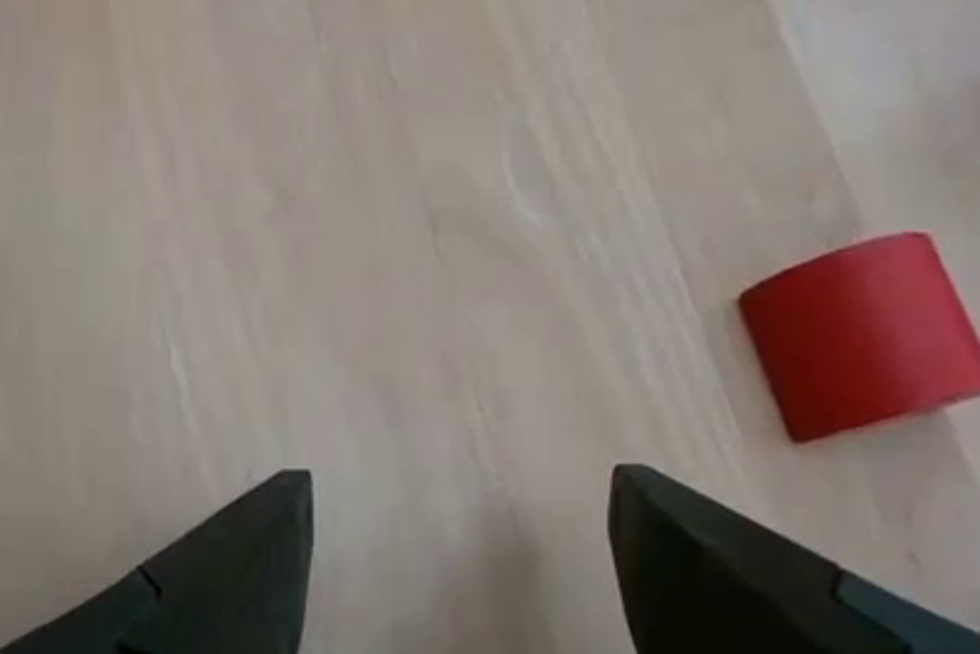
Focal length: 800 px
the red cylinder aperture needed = 3.4cm
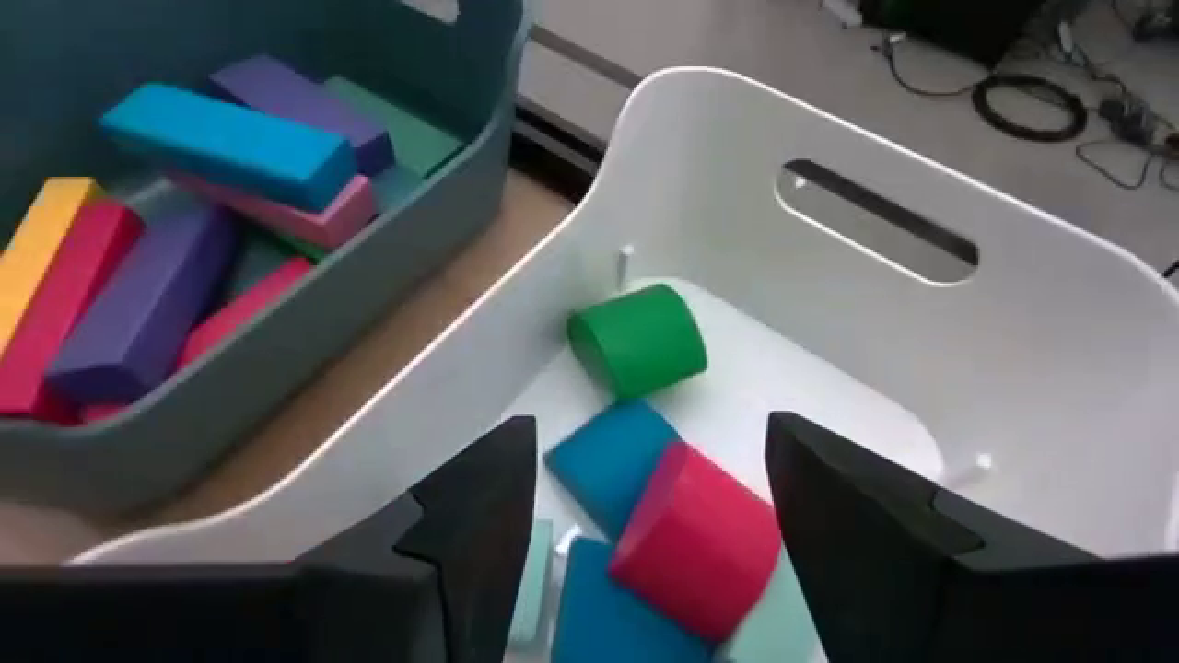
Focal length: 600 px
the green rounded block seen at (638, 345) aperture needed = 3.7cm
